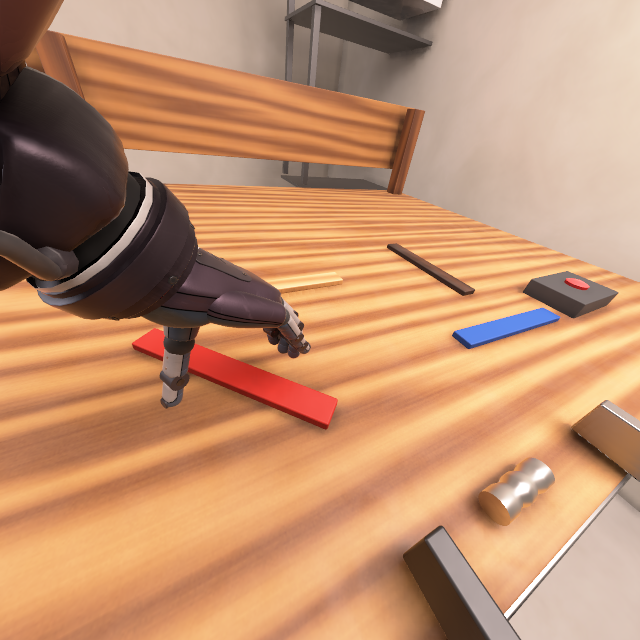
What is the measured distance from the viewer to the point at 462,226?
85.5 cm

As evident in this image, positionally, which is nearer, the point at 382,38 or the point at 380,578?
the point at 380,578

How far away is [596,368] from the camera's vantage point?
0.34m

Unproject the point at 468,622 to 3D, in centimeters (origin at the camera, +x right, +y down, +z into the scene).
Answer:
(6.9, 14.1, 12.1)

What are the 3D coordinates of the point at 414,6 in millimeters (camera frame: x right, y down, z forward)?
(460, -1526, 1262)

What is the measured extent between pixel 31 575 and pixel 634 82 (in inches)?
62.12

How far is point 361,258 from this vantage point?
54.3 cm

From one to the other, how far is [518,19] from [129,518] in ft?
5.91

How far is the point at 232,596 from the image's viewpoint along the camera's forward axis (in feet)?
0.47

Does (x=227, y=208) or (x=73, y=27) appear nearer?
(x=227, y=208)

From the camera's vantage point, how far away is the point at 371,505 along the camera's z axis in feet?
0.61

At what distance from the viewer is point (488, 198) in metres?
1.24

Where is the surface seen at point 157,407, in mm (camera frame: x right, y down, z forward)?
(-142, 77, 227)

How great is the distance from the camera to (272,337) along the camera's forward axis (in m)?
0.25

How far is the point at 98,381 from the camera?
0.24 m

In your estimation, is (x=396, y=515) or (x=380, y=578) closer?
(x=380, y=578)

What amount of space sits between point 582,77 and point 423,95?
0.74 meters

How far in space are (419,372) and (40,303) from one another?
46.2 cm

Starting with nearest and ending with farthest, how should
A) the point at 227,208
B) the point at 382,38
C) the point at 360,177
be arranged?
1. the point at 227,208
2. the point at 382,38
3. the point at 360,177

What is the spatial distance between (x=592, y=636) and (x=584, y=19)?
6.172ft

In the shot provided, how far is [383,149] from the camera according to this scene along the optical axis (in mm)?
1106

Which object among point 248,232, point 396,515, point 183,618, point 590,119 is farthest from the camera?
point 590,119

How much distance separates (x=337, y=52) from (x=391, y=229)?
6.891ft
